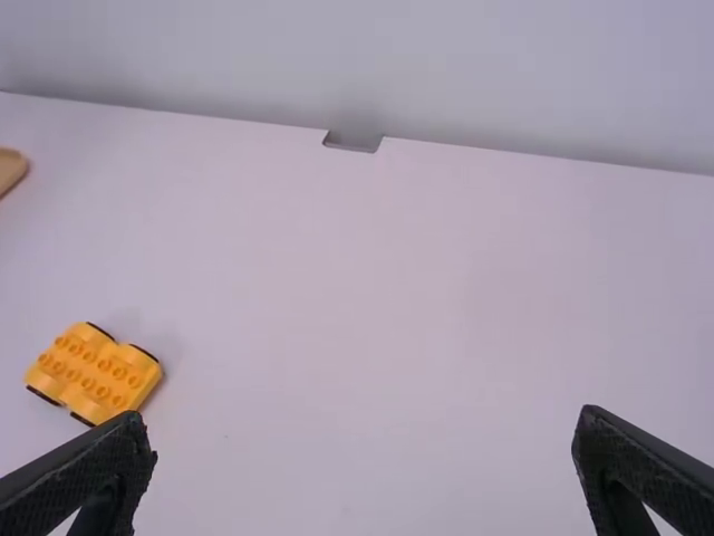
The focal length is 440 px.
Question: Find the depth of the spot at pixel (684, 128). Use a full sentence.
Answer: The camera depth at the spot at pixel (684, 128) is 412 mm.

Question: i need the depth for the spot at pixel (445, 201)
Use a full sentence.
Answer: The distance from the camera to the spot at pixel (445, 201) is 421 mm.

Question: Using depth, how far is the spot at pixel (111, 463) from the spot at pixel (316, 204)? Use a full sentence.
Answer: The Euclidean distance from the spot at pixel (111, 463) to the spot at pixel (316, 204) measures 367 mm.

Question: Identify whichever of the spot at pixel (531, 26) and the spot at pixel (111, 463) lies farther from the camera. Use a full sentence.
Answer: Of the spot at pixel (531, 26) and the spot at pixel (111, 463), the camera is farther from the spot at pixel (531, 26).

